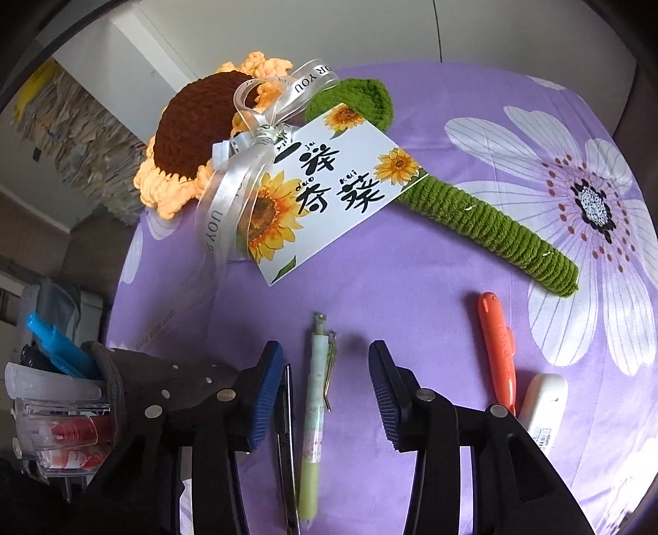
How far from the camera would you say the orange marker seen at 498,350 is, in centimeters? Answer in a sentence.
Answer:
Looking through the camera, the orange marker seen at 498,350 is about 10 centimeters away.
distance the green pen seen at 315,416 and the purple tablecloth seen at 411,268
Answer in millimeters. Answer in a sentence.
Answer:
A straight line from the green pen seen at 315,416 to the purple tablecloth seen at 411,268 would be 97 millimeters long.
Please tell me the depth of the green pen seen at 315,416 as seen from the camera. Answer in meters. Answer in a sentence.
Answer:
The green pen seen at 315,416 lies at roughly 0.12 meters from the camera.
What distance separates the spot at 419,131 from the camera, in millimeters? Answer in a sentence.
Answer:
The depth of the spot at 419,131 is 165 millimeters.
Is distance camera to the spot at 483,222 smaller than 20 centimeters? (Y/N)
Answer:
Y.
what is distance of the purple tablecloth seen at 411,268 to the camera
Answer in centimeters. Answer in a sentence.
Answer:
From the lens, the purple tablecloth seen at 411,268 is about 14 centimeters away.
